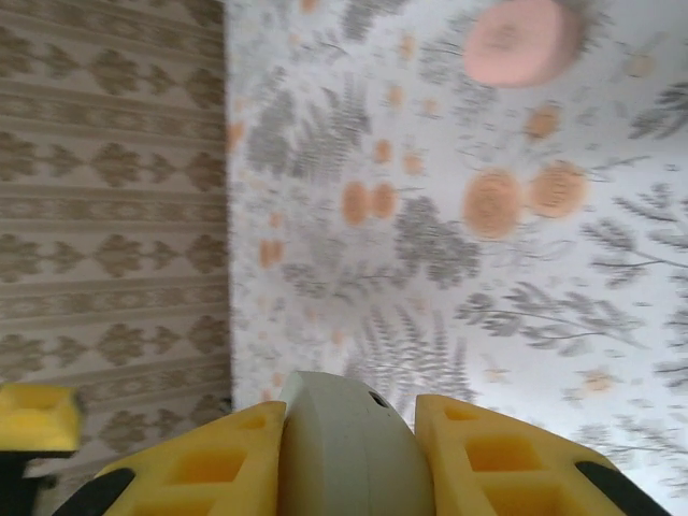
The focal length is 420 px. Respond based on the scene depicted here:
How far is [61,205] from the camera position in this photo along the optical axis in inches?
24.19

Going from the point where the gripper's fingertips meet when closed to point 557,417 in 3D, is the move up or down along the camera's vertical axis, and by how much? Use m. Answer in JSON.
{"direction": "down", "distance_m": 0.050}

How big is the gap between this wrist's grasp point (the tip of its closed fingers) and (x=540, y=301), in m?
0.17

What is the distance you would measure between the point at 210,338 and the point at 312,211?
0.41m

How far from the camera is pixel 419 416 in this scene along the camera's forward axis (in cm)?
9.1

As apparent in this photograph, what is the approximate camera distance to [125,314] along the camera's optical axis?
66.6 centimetres

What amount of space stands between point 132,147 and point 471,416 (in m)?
0.72

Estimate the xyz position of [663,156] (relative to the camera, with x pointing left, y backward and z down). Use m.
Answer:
(-0.136, -0.179, -0.044)

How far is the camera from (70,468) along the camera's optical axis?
0.63m

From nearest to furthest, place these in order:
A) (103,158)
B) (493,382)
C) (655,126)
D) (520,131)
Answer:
(655,126), (520,131), (493,382), (103,158)

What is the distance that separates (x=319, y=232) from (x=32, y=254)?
0.46 m

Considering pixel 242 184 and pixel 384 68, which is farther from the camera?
pixel 242 184

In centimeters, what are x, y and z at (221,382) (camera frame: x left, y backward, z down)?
(22.5, -75.3, 22.4)

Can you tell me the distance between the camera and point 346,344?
39.6 cm

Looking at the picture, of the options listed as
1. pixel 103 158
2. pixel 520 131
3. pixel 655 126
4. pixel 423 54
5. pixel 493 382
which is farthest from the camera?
pixel 103 158

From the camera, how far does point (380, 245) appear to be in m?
0.35

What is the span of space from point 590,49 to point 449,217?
0.12 metres

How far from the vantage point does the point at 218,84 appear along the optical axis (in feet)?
2.39

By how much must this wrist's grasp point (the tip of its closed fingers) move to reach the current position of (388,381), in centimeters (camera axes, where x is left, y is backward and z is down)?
(-3.3, -25.0, 6.5)

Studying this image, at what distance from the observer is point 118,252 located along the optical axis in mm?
658

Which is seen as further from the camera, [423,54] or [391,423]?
[423,54]

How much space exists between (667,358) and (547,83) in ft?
0.48

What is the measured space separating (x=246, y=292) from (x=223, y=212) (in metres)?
0.19

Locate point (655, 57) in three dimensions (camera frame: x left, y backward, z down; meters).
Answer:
(-0.134, -0.180, -0.087)

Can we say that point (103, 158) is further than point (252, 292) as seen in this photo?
Yes

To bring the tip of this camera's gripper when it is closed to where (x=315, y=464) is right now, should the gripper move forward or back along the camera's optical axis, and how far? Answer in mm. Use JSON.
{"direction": "back", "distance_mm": 17}

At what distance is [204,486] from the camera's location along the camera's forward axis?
0.06m
